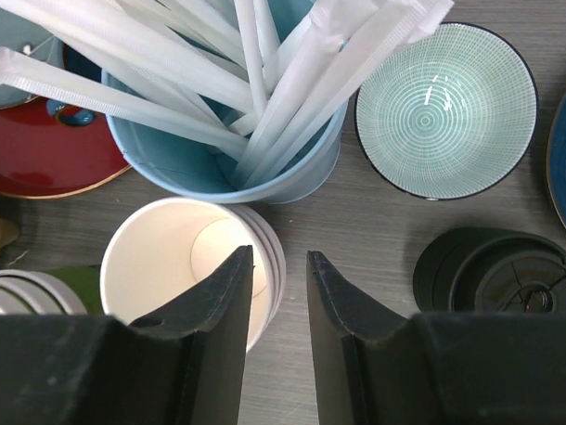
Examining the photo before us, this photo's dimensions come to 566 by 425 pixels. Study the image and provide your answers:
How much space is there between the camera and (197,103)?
19.2 centimetres

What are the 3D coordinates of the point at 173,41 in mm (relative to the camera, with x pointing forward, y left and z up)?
(146, 44, 69)

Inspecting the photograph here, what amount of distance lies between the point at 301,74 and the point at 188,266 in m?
0.175

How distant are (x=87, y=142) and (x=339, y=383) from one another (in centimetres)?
32.6

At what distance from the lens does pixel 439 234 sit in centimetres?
28.7

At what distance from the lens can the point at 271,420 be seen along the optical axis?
30.6 centimetres

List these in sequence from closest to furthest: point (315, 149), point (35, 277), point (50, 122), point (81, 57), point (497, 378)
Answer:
point (497, 378) → point (315, 149) → point (35, 277) → point (81, 57) → point (50, 122)

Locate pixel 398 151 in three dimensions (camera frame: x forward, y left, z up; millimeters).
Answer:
(273, -87, 46)

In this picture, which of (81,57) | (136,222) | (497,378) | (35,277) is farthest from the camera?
(81,57)

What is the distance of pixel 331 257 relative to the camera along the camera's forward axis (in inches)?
11.72

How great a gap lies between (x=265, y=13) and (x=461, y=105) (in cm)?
17.5

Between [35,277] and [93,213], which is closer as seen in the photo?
[35,277]

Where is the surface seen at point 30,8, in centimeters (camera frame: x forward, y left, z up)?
(11.3, 7.9, 6.3)

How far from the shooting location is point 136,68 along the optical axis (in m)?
0.150

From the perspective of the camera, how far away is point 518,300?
0.218 m

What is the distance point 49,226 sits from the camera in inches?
12.94

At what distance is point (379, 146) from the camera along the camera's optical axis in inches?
10.38

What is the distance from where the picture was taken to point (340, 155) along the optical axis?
295 mm

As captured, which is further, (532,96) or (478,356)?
(532,96)

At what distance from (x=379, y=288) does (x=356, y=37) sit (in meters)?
0.229

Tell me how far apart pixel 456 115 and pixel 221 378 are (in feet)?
0.857

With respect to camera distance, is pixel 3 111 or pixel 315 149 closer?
pixel 315 149

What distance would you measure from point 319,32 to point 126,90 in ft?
0.331
